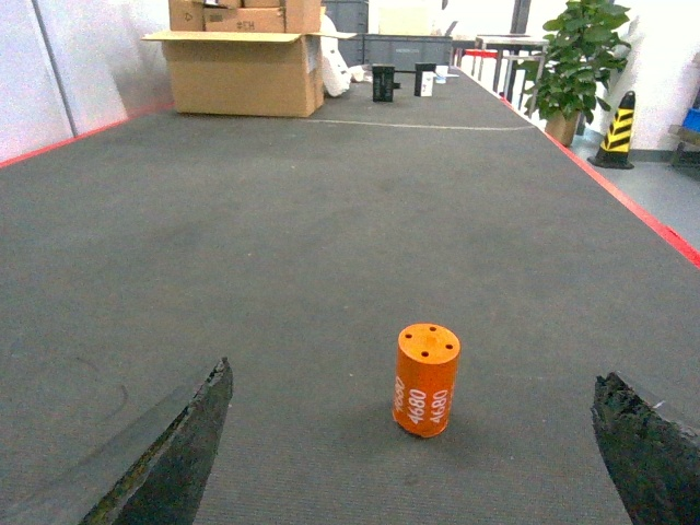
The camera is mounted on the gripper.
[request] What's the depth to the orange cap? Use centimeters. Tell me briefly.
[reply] Measured from the camera, the orange cap is 30.7 centimetres away.
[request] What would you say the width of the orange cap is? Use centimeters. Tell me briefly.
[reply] The orange cap is roughly 4.3 centimetres across.
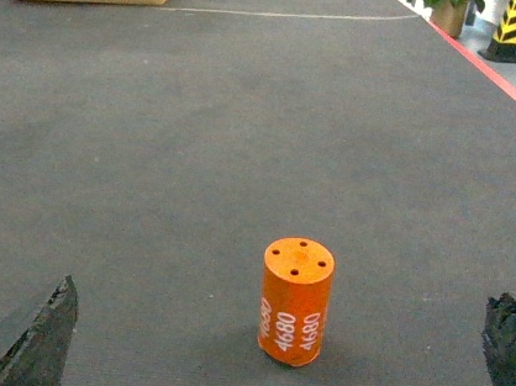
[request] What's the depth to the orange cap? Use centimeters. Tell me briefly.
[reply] Measured from the camera, the orange cap is 30.7 centimetres away.
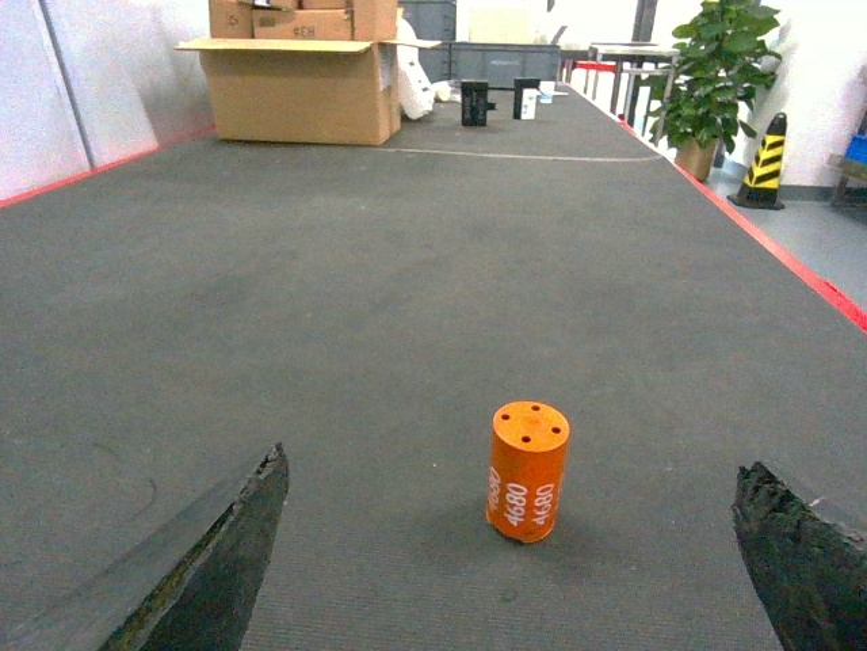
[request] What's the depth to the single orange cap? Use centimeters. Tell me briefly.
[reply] Measured from the camera, the single orange cap is 30.8 centimetres away.
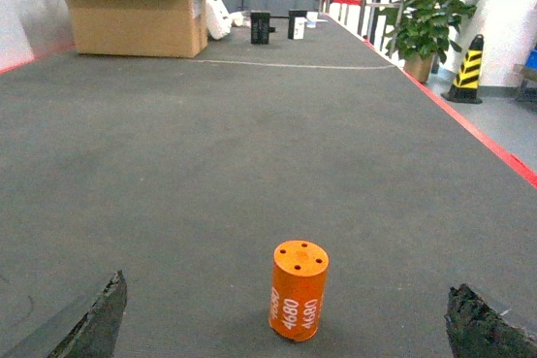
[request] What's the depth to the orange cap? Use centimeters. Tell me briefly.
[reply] Measured from the camera, the orange cap is 30.7 centimetres away.
